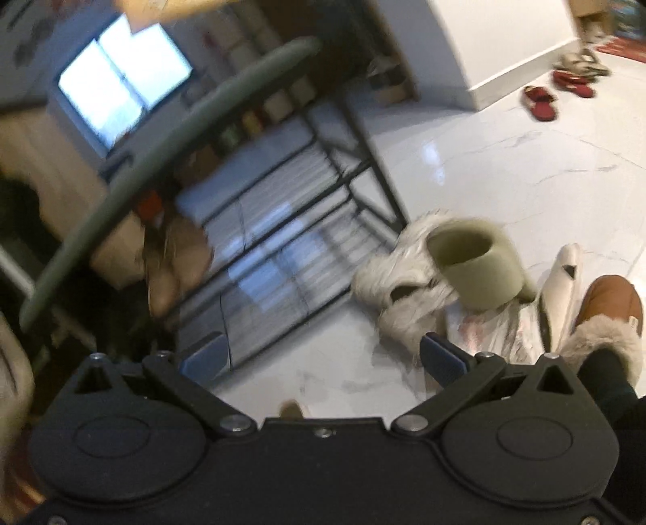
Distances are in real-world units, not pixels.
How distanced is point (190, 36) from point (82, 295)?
3.006 metres

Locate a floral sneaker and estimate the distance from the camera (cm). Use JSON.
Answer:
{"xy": [485, 331], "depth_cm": 35.2}

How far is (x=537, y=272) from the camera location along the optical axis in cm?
45.5

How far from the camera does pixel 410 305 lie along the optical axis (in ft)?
1.472

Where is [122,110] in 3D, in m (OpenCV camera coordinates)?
(-2.199, -1.707, 2.403)

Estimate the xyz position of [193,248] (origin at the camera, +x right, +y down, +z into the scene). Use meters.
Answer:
(-0.242, -0.034, 0.521)

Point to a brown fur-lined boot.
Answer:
(606,315)

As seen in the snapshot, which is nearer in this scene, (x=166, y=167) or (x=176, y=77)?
(x=166, y=167)

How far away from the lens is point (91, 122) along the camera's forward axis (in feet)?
7.584

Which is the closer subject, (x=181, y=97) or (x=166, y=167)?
(x=166, y=167)

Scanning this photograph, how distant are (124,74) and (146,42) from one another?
42.1 centimetres

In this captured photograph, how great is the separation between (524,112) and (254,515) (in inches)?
46.91

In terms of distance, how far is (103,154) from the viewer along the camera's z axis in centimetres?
254.5

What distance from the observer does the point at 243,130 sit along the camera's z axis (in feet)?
9.189

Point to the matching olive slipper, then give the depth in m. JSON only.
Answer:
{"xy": [472, 263], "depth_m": 0.311}

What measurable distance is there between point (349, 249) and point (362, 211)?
14.8cm

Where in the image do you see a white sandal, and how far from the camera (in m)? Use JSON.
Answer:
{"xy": [565, 275], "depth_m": 0.334}

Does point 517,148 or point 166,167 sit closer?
point 166,167

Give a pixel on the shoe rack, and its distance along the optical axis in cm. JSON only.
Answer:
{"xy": [283, 226], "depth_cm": 50.5}

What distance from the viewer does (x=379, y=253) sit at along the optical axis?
27.92 inches

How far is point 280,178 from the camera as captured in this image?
1.443m

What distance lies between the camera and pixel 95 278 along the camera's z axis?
712mm
